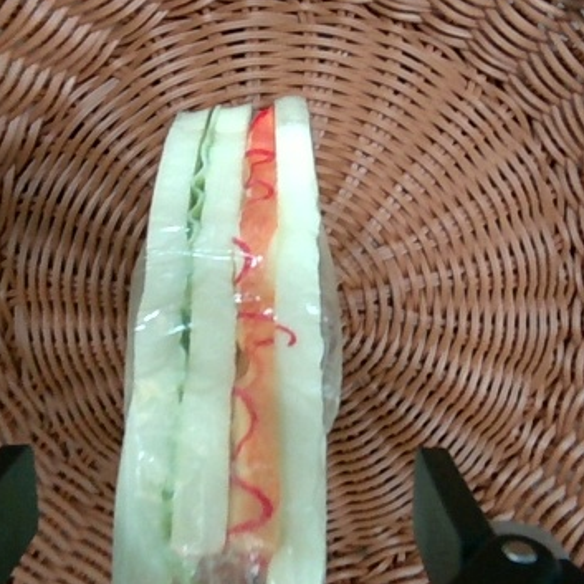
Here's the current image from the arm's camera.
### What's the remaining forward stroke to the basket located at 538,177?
Approximately 8 centimetres.

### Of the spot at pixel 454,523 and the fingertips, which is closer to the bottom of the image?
The spot at pixel 454,523.

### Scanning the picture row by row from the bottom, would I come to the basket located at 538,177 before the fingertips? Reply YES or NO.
NO.

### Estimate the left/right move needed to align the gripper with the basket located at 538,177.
Right by 11 centimetres.

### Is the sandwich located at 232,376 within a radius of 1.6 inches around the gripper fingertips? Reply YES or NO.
YES.

